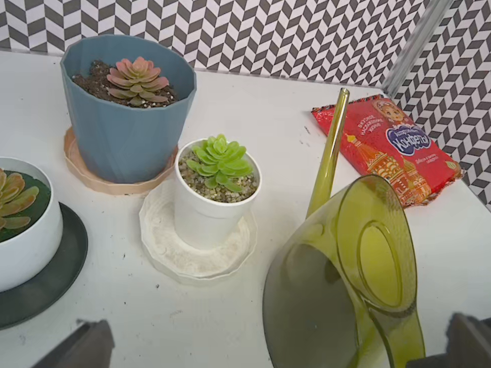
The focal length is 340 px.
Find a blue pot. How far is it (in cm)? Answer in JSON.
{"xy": [125, 138], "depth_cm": 36.3}
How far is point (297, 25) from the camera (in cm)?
71.0
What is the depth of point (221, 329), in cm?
34.1
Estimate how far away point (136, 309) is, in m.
0.330
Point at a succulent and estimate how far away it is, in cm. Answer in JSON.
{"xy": [135, 77], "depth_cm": 39.0}
